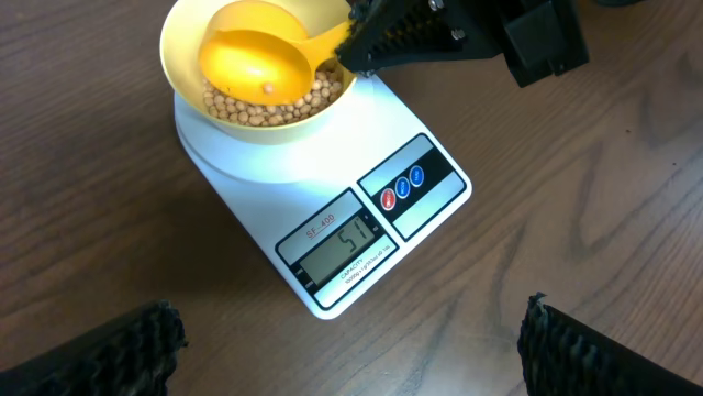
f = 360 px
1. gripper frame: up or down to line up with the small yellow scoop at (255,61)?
up
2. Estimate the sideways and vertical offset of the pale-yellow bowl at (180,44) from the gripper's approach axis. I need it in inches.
left 4.2 in, up 2.4 in
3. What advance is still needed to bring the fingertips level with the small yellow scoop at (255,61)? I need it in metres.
0.138 m
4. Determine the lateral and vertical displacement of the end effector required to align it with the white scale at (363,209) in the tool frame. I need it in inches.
right 0.2 in, down 1.8 in
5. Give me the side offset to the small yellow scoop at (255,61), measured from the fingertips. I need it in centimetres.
left 5.4 cm
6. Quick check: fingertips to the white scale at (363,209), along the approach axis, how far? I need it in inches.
6.0 in
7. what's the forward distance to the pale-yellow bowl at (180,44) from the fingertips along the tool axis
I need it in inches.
6.5 in
